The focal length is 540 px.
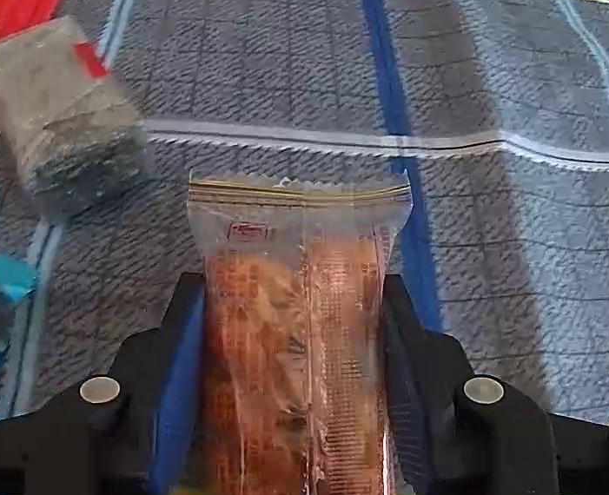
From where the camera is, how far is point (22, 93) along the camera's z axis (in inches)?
5.25

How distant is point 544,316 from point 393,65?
0.106 meters

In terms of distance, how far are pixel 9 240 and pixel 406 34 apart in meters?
0.162

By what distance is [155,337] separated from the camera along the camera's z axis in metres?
0.097

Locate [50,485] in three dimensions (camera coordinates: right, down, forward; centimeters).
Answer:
(-3.3, 3.3, 6.0)

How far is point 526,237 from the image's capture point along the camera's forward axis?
14.9 centimetres

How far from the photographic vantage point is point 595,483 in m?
0.071

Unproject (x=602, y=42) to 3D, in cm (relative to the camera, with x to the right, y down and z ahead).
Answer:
(14.1, -8.9, 20.8)

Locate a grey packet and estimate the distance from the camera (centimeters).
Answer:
[65, 114], 13.1 centimeters

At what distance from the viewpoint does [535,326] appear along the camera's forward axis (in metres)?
0.136

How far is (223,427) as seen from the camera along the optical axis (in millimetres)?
107

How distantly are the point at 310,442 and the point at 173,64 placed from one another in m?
0.137

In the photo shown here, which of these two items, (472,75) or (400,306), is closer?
(400,306)

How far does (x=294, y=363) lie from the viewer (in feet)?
0.366

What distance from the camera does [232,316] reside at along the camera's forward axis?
0.115m

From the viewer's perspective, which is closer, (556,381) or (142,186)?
(556,381)

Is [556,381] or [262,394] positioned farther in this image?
[556,381]

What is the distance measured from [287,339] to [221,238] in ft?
0.090
